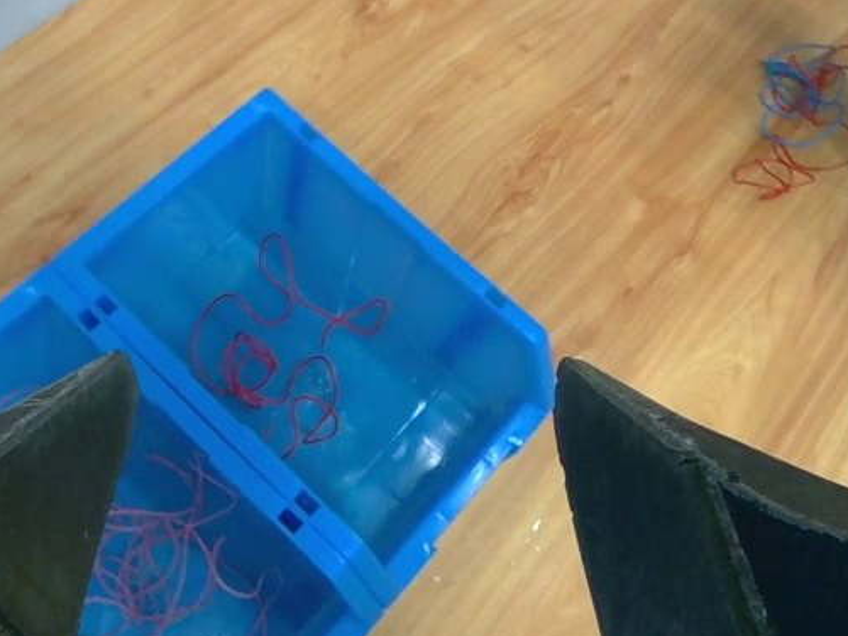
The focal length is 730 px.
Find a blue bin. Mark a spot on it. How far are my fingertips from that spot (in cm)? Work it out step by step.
Where the fingertips would meet: pixel (341, 373), depth ≈ 14.9 cm
Blue bin: pixel (432, 366), depth ≈ 47.1 cm
Forward = object depth - fingertip depth = 47.1 - 14.9 = 32.2 cm
Right of the fingertips ≈ 5.5 cm
Down from the fingertips ≈ 3.3 cm
Distance = √(forward² + right² + down²) = √(32.2² + 5.5² + 3.3²) = 32.8 cm
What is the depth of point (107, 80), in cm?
52.5
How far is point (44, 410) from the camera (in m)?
0.107
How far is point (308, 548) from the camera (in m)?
0.325
